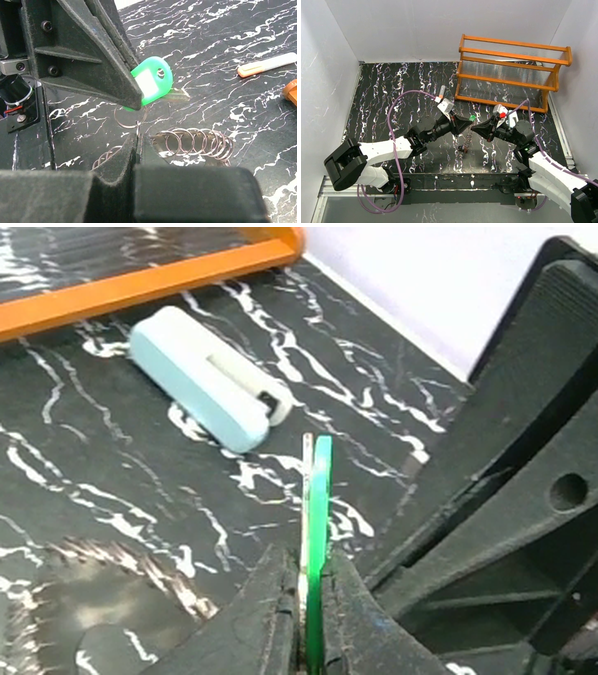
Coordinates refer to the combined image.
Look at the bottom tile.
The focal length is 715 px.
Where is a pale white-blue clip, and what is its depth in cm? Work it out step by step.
Position in the image: (203, 379)
Opposite edges: (149, 317), (269, 432)
Apparent span = sqrt((269 - 149)**2 + (432 - 317)**2) = 166 px
Physical span ~ 10.4 cm
Distance = focal length * physical span / apparent span = 715 * 10.4 / 166 = 44.8 cm
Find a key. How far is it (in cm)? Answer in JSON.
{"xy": [317, 537], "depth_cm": 13.0}
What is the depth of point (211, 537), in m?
0.400
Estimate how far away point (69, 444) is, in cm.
39.3
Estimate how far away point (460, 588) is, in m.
0.182
